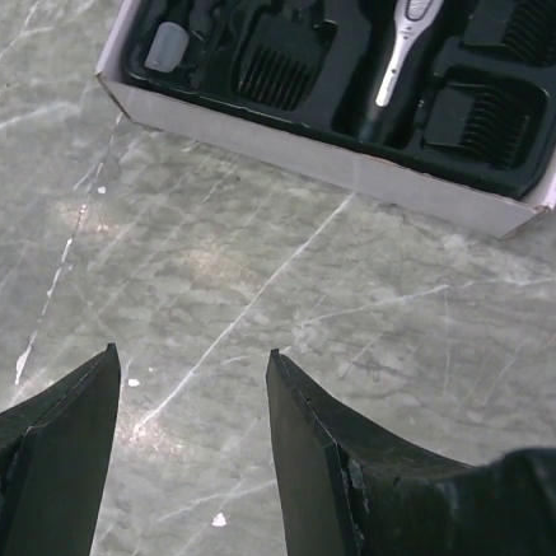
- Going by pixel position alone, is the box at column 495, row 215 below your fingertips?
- no
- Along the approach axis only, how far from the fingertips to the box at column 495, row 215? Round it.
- 14cm
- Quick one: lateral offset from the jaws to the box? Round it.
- right by 17cm
